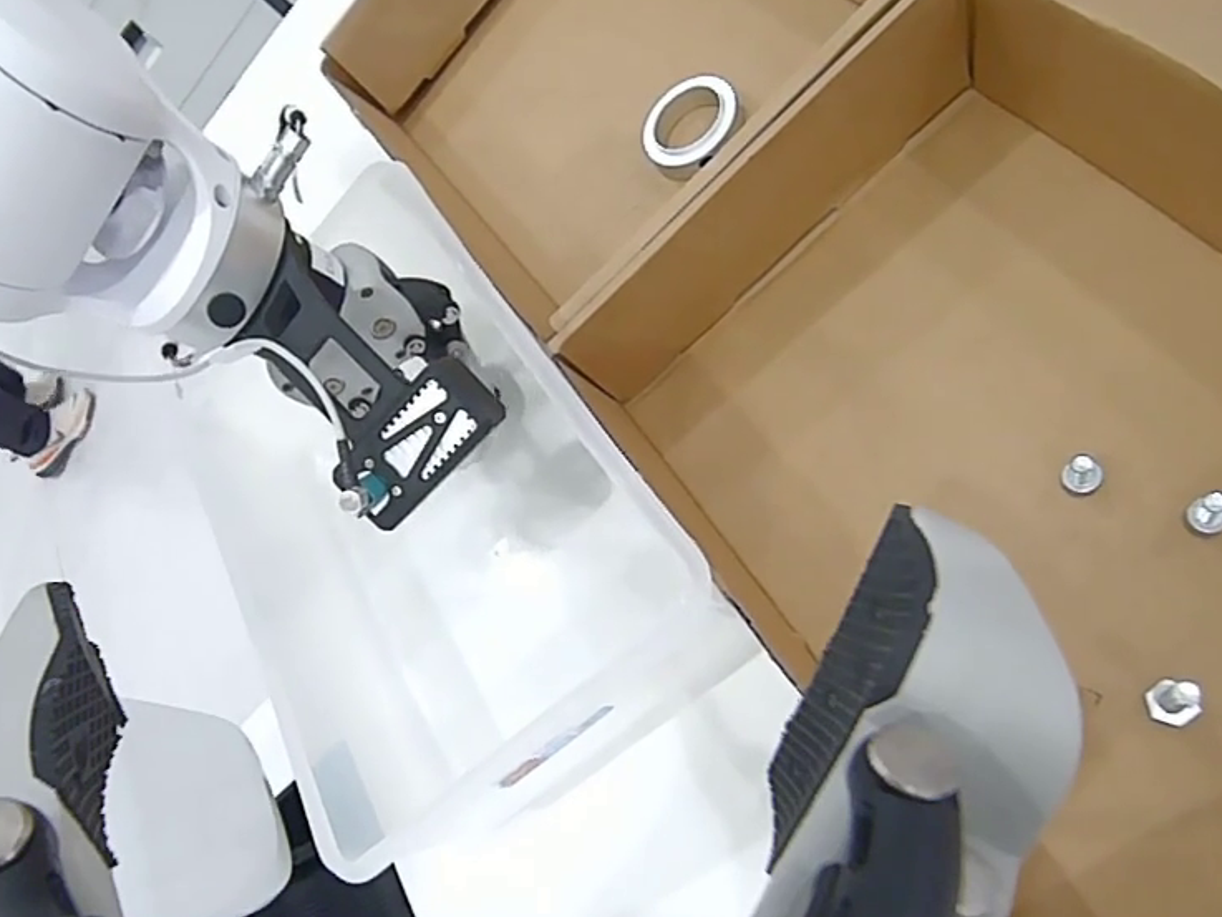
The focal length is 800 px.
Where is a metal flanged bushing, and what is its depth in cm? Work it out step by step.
Pixel: (700, 92)
Opposite edges: (650, 161), (730, 81)
Size in the image = sqrt((730 - 650)^2 + (161 - 81)^2) = 113 px
True size: about 5.4 cm
Distance = focal length * true size / size in the image = 800 * 5.4 / 113 = 38.2 cm
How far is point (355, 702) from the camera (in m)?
0.42
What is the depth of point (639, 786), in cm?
35.5
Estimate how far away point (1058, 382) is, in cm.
28.9
